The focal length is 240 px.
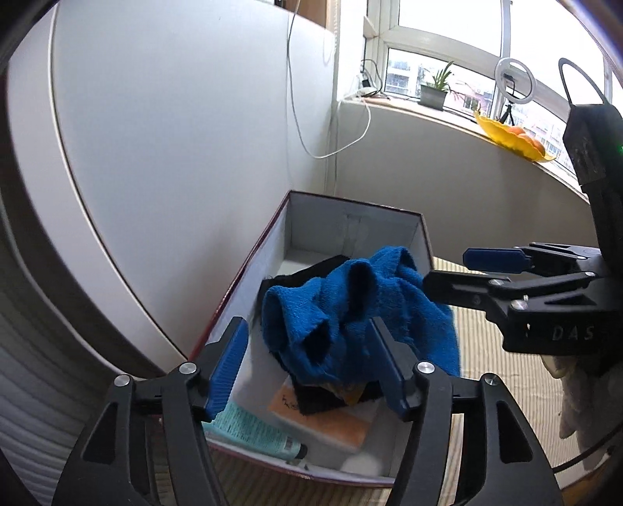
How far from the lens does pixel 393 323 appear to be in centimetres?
14.3

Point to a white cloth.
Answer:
[576, 409]

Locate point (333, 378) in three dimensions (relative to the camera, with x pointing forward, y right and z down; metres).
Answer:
(0.139, 0.017, 0.076)

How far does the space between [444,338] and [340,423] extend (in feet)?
0.35

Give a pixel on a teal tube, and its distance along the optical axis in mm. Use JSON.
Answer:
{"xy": [253, 432], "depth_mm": 149}

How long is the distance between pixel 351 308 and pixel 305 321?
0.04 m

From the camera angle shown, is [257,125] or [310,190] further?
[310,190]

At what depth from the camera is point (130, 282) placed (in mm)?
190

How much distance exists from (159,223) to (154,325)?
116 mm

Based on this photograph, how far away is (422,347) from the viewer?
0.495 ft

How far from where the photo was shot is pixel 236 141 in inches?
10.93

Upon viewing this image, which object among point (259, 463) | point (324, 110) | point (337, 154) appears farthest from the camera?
point (337, 154)

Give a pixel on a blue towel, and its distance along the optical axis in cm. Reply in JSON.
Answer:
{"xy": [358, 311], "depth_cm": 15.4}

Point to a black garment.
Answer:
(304, 273)

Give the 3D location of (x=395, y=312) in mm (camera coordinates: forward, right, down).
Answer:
(143, 56, 33)

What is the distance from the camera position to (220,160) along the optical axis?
0.26 meters

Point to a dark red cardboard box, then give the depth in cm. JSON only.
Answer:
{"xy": [241, 280], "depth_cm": 21.5}

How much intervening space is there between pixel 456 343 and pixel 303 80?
1.561 ft

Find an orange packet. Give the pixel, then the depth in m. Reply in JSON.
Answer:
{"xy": [323, 420], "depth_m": 0.163}

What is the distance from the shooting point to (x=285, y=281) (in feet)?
0.95

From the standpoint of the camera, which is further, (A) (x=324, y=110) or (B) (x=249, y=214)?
(A) (x=324, y=110)

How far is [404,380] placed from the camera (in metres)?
0.07

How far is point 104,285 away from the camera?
154mm
